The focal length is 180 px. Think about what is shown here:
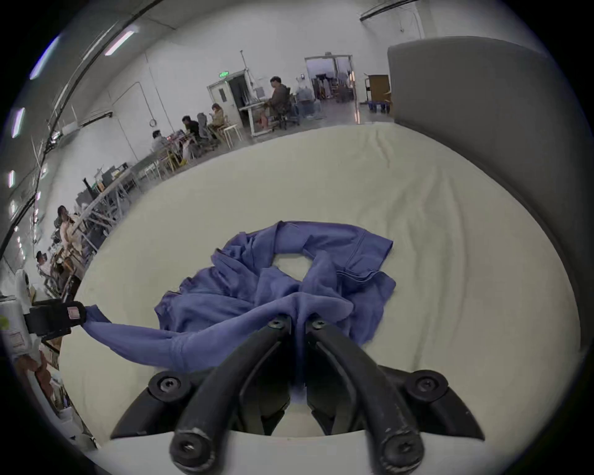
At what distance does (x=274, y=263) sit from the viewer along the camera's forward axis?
0.290 m

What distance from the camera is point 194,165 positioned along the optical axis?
132.45 inches

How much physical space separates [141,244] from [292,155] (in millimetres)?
659

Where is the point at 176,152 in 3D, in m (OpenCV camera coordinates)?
(-3.312, -2.336, 3.746)

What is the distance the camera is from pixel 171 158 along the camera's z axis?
3.577 meters

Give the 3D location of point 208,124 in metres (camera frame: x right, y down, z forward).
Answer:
(-2.348, -3.010, 3.667)

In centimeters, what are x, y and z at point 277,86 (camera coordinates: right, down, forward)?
(-41.9, -317.9, 278.7)

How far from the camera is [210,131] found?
3.585 m

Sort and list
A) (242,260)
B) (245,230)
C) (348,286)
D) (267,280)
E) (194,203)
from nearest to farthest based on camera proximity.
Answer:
(267,280), (348,286), (242,260), (245,230), (194,203)

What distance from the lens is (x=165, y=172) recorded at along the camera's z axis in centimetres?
384.9

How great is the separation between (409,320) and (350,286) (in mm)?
93

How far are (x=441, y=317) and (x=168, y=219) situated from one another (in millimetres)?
768

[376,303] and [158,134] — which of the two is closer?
[376,303]

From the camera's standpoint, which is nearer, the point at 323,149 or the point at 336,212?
the point at 336,212

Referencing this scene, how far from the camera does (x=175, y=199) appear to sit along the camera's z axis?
64.4cm

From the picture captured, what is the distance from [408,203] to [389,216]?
0.212 ft

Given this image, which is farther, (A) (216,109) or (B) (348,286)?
(A) (216,109)

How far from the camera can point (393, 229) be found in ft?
0.929

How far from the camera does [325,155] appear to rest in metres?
0.573

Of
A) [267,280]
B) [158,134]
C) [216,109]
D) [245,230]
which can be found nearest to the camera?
[267,280]

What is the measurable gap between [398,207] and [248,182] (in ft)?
1.478

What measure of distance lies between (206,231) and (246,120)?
6.758 m

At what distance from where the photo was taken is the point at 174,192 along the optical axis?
73.1 cm
